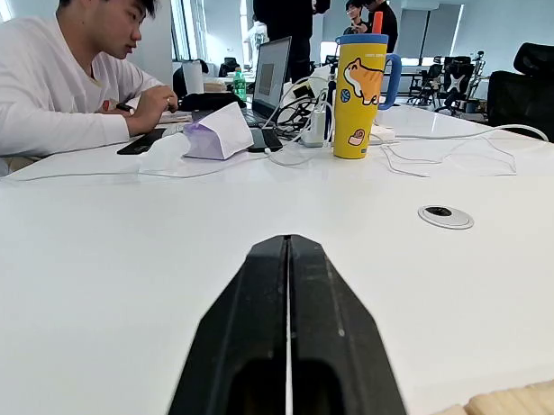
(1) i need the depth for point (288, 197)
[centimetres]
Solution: about 38.2 cm
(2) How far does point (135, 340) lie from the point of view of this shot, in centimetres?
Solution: about 17.5 cm
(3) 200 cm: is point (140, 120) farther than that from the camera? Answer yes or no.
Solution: no
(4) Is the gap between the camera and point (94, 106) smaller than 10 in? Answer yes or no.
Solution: no
